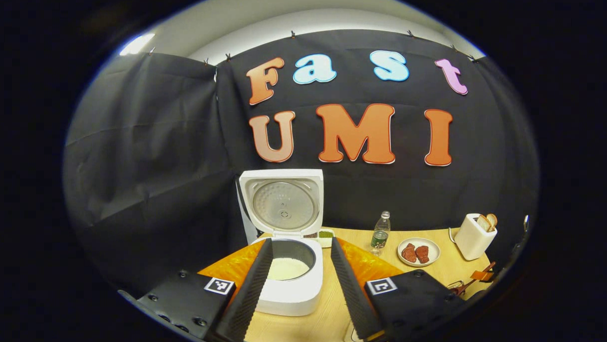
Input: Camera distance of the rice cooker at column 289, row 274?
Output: about 15.9 inches
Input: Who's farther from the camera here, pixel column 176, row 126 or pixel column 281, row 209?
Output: pixel column 176, row 126
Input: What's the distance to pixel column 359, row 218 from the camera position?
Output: about 30.1 inches
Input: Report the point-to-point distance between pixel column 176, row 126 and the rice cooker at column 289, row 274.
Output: about 37.6 inches
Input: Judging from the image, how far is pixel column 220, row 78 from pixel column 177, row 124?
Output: about 22.2 inches
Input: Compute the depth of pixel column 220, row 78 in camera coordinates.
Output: about 35.2 inches
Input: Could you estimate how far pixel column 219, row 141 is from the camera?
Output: about 37.8 inches
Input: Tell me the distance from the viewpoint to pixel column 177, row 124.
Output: about 25.2 inches
